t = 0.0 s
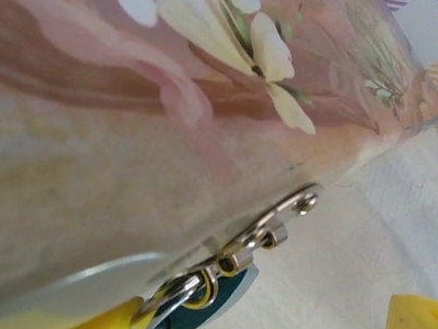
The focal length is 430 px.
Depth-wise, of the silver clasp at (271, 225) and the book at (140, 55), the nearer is the book.
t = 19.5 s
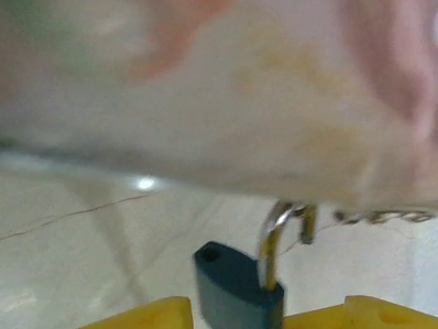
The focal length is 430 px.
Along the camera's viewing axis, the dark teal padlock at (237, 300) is 97 millimetres out.
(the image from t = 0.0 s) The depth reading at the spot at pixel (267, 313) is 163 millimetres.
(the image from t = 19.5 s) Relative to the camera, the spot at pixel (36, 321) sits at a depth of 119 millimetres.
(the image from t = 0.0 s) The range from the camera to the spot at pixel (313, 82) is 107 millimetres.
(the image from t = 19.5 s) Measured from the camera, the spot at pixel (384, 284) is 259 millimetres away.
